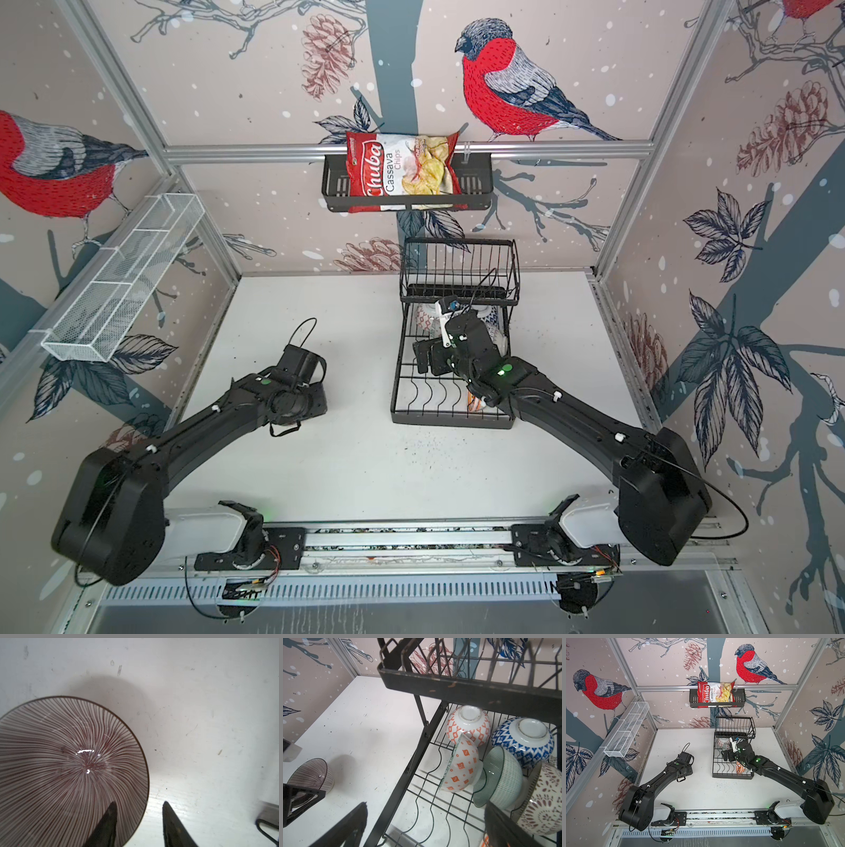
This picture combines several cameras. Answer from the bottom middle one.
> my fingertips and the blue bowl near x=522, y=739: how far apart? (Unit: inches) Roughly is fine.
The blue bowl near x=522, y=739 is 9 inches away.
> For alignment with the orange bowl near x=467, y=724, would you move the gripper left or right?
For the orange bowl near x=467, y=724, it's right.
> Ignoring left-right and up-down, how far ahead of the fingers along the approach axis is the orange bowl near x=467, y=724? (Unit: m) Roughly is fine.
About 0.19 metres.
